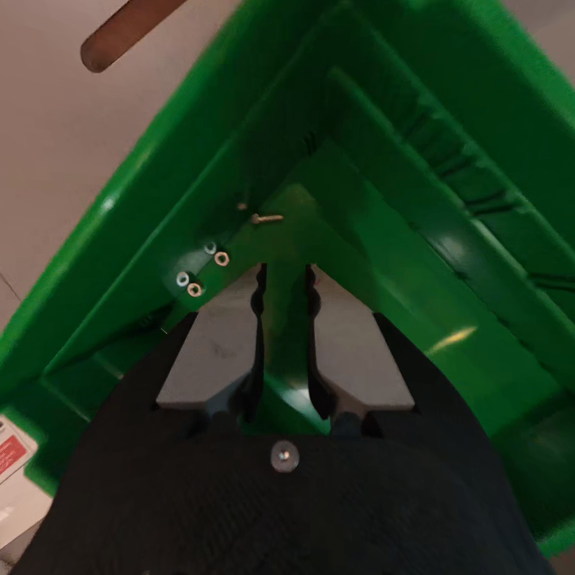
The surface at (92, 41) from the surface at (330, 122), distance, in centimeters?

16.7

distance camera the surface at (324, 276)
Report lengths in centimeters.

11.8

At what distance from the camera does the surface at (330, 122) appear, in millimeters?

138

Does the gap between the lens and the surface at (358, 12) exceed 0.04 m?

Yes

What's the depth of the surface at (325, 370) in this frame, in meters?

0.072

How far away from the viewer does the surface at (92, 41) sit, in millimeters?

158

